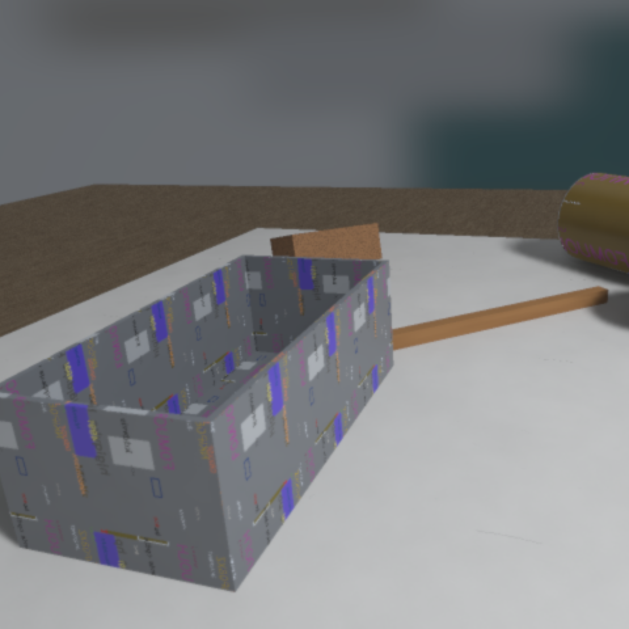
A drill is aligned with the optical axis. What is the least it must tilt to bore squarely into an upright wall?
19°

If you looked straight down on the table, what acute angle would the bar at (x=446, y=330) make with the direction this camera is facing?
72°

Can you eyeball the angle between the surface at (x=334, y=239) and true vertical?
13°

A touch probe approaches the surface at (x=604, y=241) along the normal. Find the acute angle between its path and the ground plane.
10°

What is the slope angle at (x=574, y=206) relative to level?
65°

